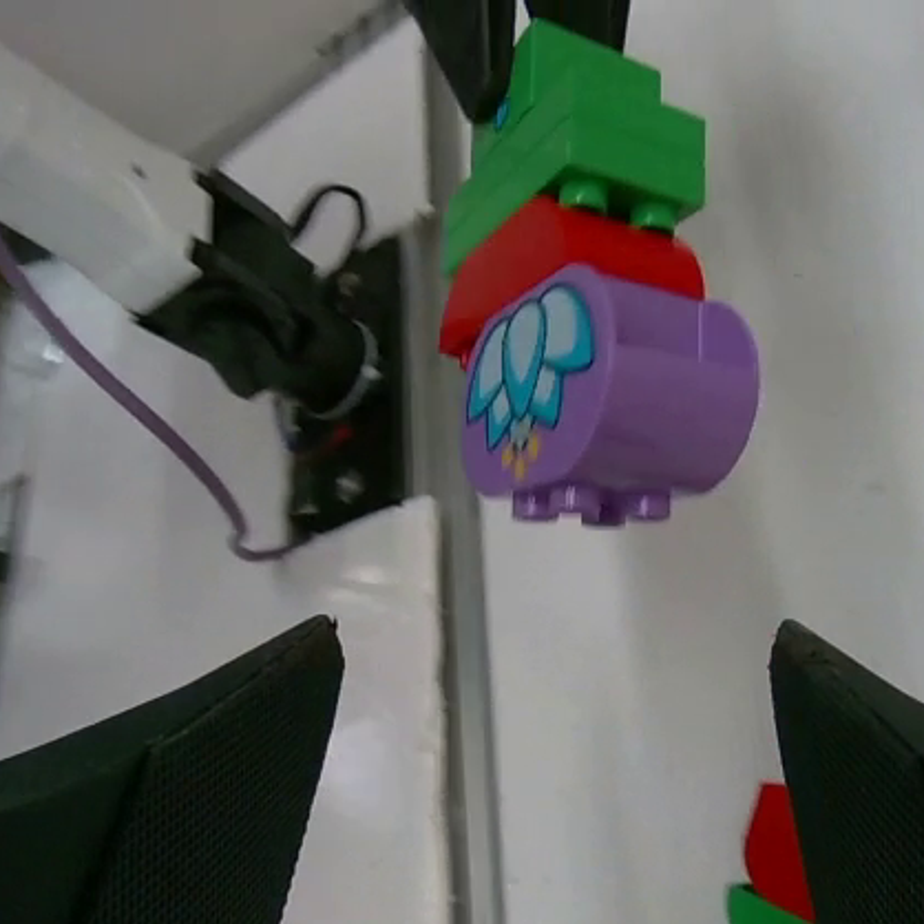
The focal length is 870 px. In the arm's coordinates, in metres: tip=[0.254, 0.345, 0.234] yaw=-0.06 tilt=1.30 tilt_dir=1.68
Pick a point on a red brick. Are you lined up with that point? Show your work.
Red brick: pixel (558, 261)
Spot straight below the gripper: (876, 767)
Offset right in the picture ≈ 0.008 m (measured parallel to the ground, though from here the point appears left of the landing spot)
Offset up in the picture ≈ 0.067 m
Picture right, in the arm's axes = (cos(yaw), sin(yaw)) = (cos(-0.06), sin(-0.06)) = (0.998, -0.060)
Picture up, in the arm's axes = (-sin(yaw), cos(yaw)) = (0.060, 0.998)
Move = offset right * picture right + offset up * picture up = 0.008 * (0.998, -0.060) + 0.067 * (0.060, 0.998) = (0.012, 0.066) m
Goal = tip + move = (0.254, 0.345) + (0.012, 0.066) = (0.266, 0.411) m
Distance to move = sqrt(0.012^2 + 0.066^2) = 0.067 m
Lined up (within 0.02 m)? 0.067 >= 0.02, so no
